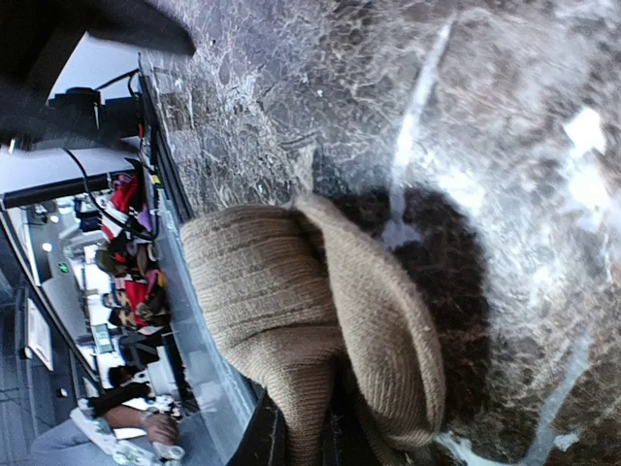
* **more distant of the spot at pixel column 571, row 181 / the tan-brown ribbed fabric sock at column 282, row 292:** the tan-brown ribbed fabric sock at column 282, row 292
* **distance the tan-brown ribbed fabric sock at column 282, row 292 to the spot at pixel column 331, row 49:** 6.5 cm
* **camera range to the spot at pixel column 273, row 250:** 8.6 cm
